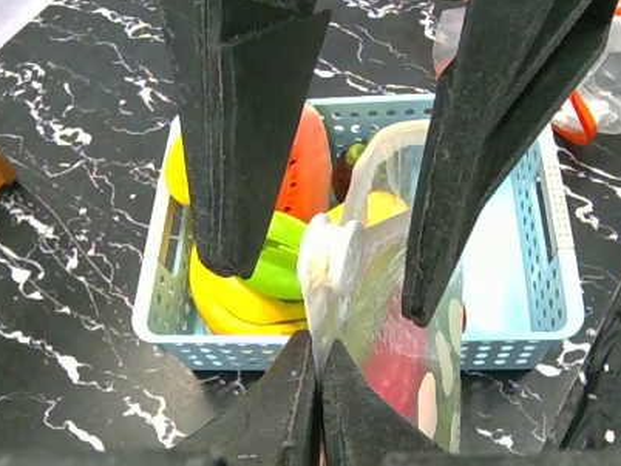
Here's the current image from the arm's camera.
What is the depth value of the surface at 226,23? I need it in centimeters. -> Roughly 10.9 cm from the viewpoint.
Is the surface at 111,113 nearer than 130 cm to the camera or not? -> Yes
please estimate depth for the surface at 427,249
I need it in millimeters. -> Around 108 mm.
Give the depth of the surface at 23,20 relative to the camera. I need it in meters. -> The camera is 0.736 m from the surface at 23,20.
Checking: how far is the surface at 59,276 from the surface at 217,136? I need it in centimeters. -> approx 47.3 cm
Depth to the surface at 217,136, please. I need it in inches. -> The surface at 217,136 sits about 4.5 in away.
